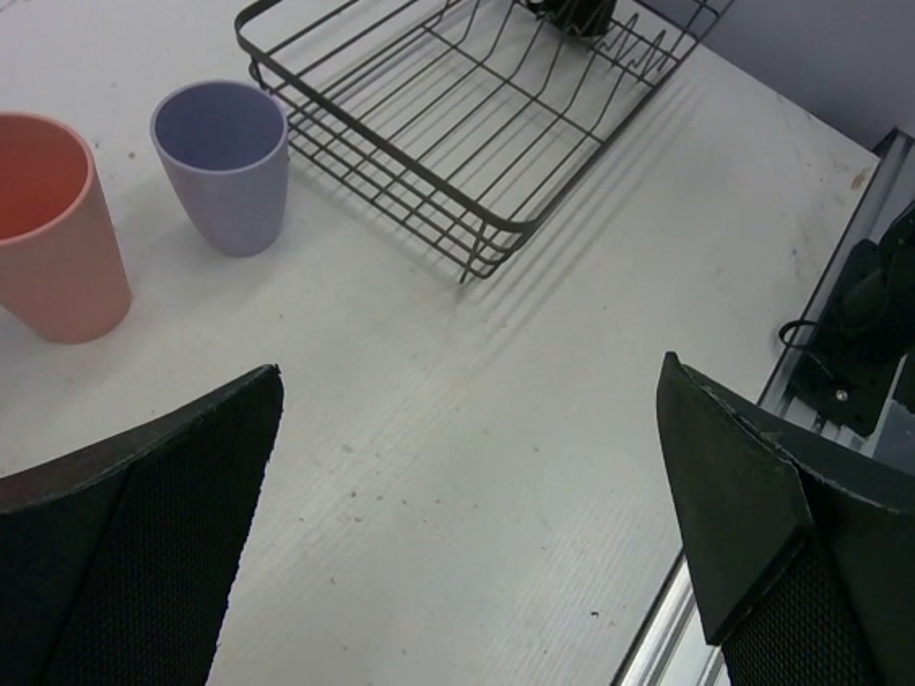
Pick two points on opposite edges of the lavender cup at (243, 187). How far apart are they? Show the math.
Actual span ≈ 11.6 cm
Opposite edges: (199, 84), (269, 247)
Apparent span = √((269 - 199)² + (247 - 84)²) = 177 px
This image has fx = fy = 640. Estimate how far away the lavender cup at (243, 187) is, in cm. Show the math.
Distance = focal length × actual span / apparent span = 640 × 11.6 / 177 = 41.9 cm
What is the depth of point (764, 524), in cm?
9.4
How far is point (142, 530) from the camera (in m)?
0.092
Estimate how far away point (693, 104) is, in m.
0.654
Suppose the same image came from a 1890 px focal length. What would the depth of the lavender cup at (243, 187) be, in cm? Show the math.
Distance = focal length × actual span / apparent span = 1890 × 11.6 / 177 = 123.9 cm
